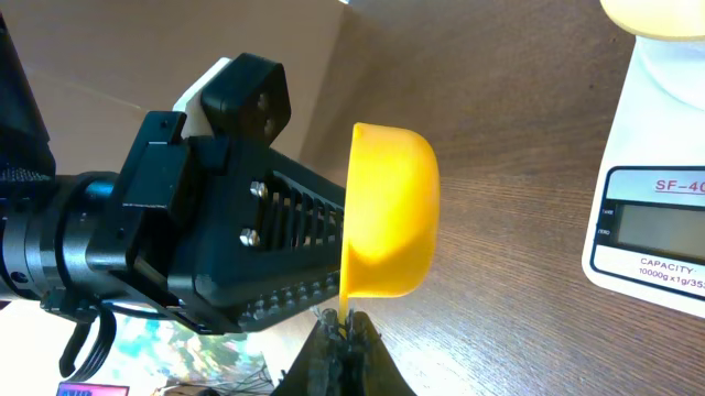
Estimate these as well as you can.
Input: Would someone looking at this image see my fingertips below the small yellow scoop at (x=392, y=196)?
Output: Yes.
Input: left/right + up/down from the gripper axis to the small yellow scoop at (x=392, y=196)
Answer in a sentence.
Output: To center the small yellow scoop at (x=392, y=196) on the tool axis, the gripper moves 13 mm right and 27 mm up.
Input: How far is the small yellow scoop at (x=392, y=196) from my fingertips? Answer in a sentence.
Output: The small yellow scoop at (x=392, y=196) lies roughly 40 mm from the fingertips.
